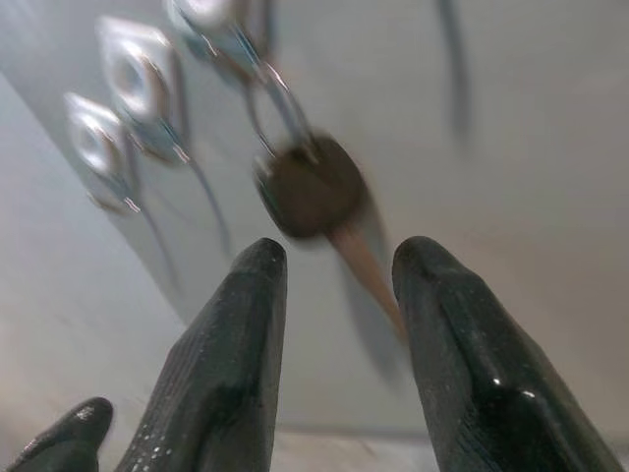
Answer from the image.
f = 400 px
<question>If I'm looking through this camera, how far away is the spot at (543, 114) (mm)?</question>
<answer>96 mm.</answer>
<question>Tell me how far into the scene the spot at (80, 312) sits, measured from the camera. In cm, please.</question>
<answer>40.7 cm.</answer>
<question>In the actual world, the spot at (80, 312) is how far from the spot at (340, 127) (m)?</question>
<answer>0.390 m.</answer>
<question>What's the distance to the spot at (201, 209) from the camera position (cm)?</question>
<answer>19.6 cm.</answer>
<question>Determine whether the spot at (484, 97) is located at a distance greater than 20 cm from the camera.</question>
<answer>Nope.</answer>
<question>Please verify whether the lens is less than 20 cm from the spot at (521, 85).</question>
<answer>Yep.</answer>
